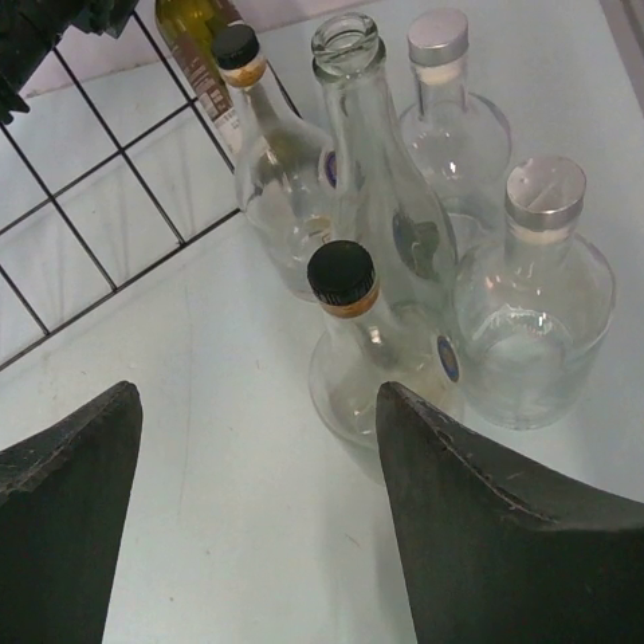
The real-world width of the black cap near (342, 271) is close to 2.7 centimeters.
Depth-wise, of the black cap near (342, 271) and the small bottle near (283, 193), the nearer is the black cap.
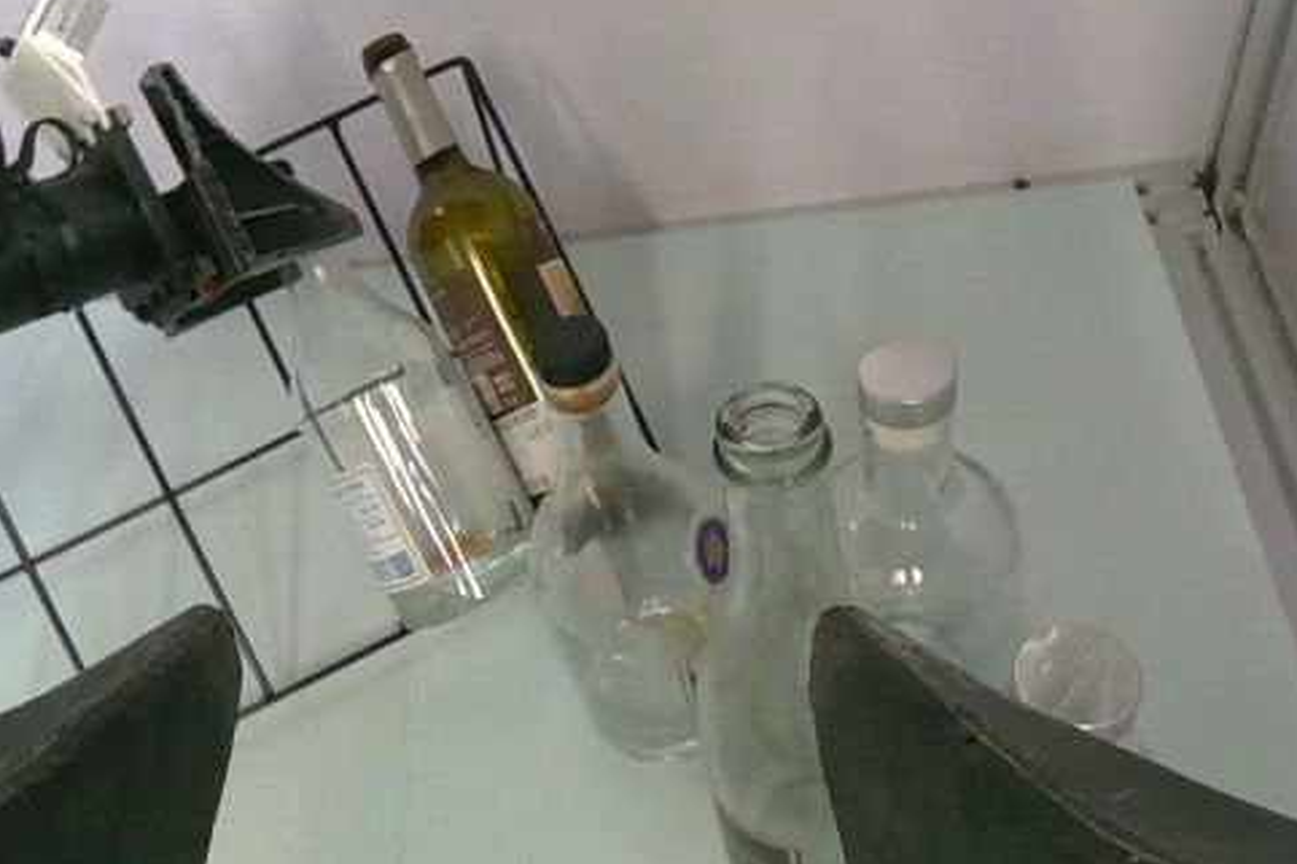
The real-world width of the silver cap near (905, 378) is close to 3.2 centimeters.
Depth-wise, of the small bottle near (431, 499) and the black cap near (566, 340), the nearer is the black cap.
